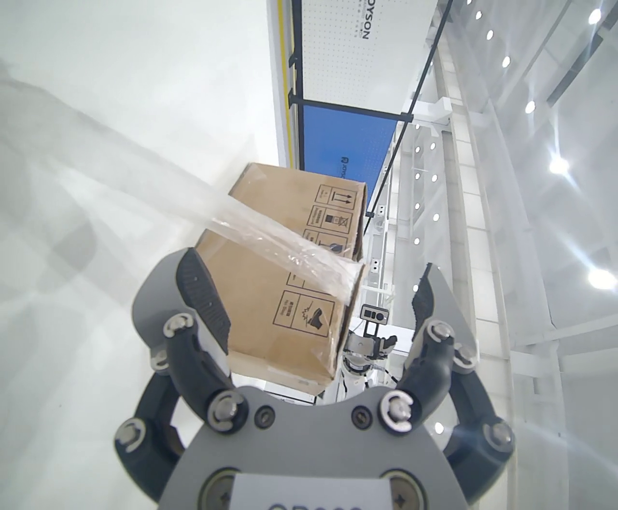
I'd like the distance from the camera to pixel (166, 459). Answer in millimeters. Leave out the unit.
60

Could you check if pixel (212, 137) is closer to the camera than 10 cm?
No.

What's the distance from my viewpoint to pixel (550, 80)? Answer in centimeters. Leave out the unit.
380.0

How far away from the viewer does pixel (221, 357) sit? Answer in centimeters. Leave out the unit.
8.7

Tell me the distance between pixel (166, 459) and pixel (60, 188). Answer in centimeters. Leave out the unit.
14.0

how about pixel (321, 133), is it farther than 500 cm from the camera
No.

